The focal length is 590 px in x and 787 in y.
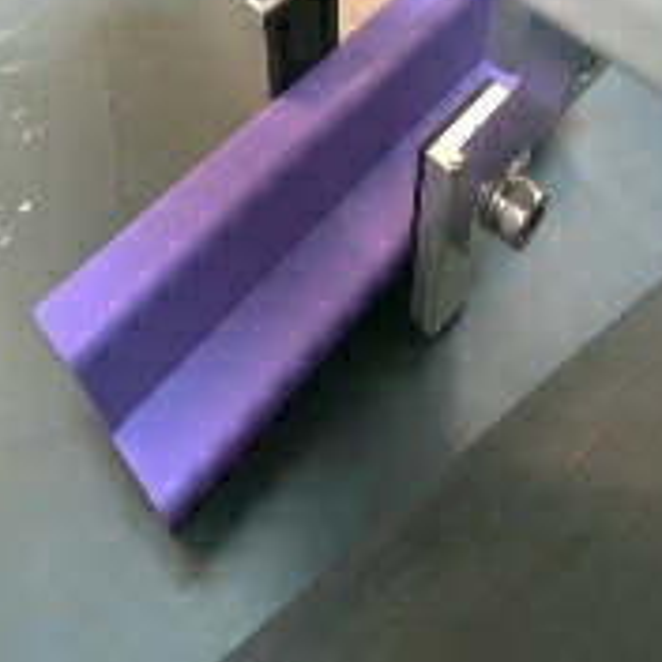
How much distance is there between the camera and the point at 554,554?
0.289ft

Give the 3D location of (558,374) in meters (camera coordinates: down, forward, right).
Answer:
(0.007, 0.130, 0.051)

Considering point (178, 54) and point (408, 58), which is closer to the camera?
point (408, 58)

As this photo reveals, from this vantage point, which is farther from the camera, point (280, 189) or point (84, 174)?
point (84, 174)

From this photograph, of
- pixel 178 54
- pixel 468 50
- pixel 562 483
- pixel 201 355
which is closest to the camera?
pixel 562 483

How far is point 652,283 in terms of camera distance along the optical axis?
0.496ft

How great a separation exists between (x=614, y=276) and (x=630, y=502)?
7.5cm

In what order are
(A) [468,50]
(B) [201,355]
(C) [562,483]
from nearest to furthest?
1. (C) [562,483]
2. (B) [201,355]
3. (A) [468,50]

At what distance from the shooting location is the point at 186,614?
0.388ft

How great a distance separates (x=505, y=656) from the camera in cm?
7.8

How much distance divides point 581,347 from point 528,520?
0.05 meters

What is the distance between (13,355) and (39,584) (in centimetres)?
4.3

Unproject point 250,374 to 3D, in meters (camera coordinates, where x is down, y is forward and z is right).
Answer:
(0.007, 0.118, -0.016)

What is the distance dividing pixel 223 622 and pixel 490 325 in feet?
0.27

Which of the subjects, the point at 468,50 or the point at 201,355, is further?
the point at 468,50

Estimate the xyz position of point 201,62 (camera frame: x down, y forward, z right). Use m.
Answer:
(-0.062, 0.181, -0.040)

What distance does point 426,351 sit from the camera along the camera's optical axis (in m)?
0.14

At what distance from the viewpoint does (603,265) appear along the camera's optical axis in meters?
0.15

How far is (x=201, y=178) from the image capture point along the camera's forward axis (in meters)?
0.12

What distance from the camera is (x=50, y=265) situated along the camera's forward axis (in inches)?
5.93

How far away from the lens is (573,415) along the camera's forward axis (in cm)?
11.4

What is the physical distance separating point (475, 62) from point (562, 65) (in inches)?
2.22

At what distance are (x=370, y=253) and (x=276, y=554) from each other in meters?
0.05
